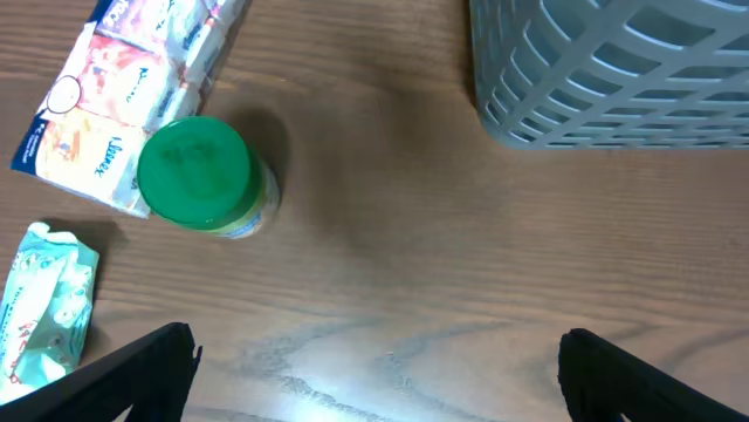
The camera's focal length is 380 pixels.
<question>From the wrist camera view, how far is the teal packet from the fingertips? Use inches.</question>
<answer>10.3 inches</answer>
<question>how far should the hand go to the side and up or down to be in front of the basket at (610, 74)
Use inches.</question>
<answer>right: 3.8 inches, up: 2.1 inches</answer>
<question>How should I move, left or right, to get my gripper in line with the green-capped jar?</question>
<answer>left</answer>
<question>How far does the TCP still need to travel forward to reach the level of the basket? Use inches.</question>
<answer>3.8 inches</answer>
<question>If we only count the gripper's forward direction, how far is the green-capped jar from the fingertips? Use inches.</question>
<answer>5.4 inches</answer>
